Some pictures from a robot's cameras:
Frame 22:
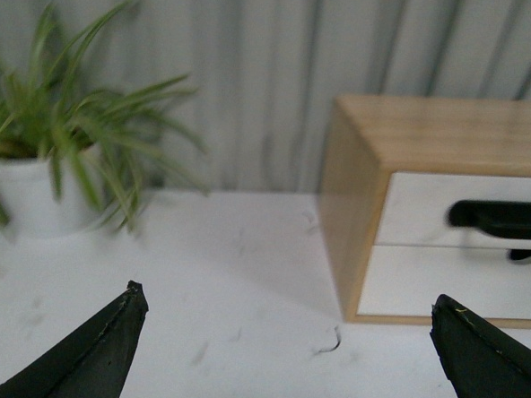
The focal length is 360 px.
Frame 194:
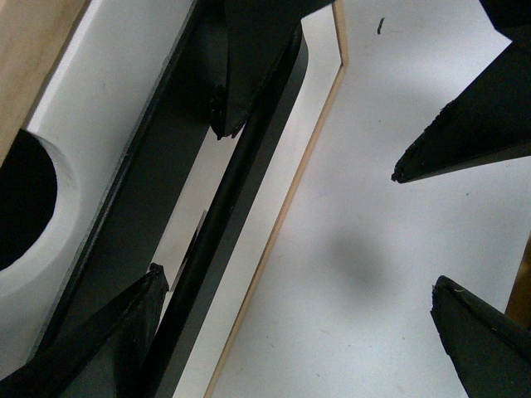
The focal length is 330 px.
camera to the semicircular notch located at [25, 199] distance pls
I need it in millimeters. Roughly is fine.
Approx. 91 mm.
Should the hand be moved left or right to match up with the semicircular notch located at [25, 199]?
Left.
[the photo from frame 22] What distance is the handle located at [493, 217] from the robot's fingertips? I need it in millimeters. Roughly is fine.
Approx. 308 mm.
